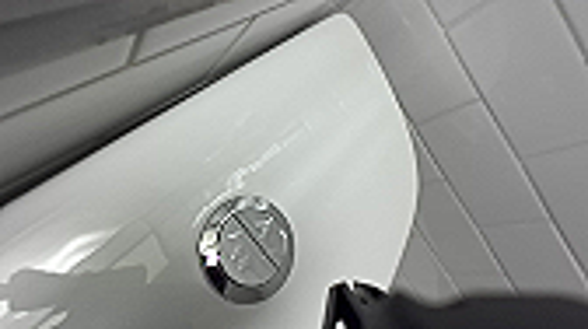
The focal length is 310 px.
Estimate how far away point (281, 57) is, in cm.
23.2
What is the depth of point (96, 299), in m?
0.133
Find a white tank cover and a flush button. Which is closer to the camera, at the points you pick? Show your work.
White tank cover: at (351, 159), depth ≈ 24.2 cm
Flush button: at (246, 246), depth ≈ 17.5 cm
Depths: 17.5 < 24.2
Closer: flush button
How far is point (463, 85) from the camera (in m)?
0.308
